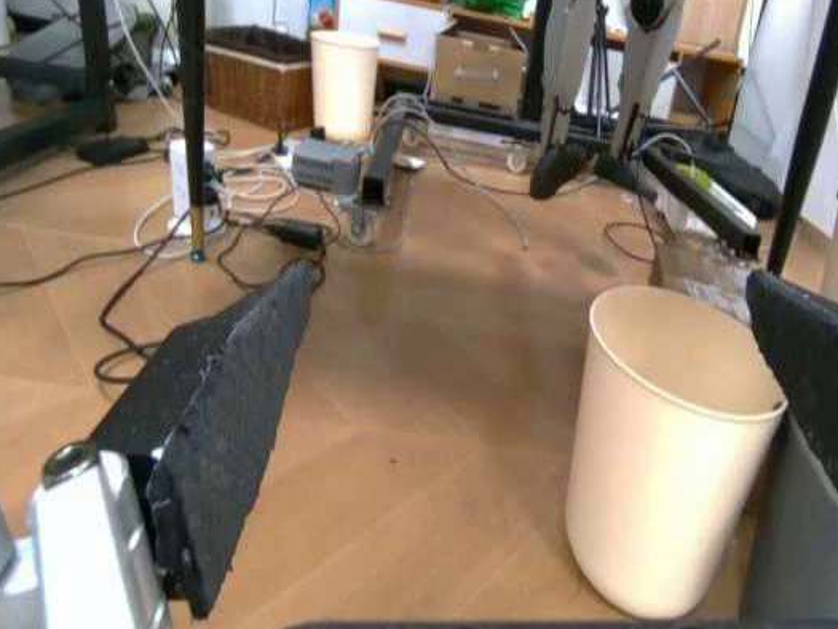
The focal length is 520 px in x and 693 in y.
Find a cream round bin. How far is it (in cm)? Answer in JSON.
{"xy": [682, 407], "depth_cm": 49.8}
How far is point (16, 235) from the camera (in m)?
1.052
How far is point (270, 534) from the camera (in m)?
0.629
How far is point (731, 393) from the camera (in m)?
0.644
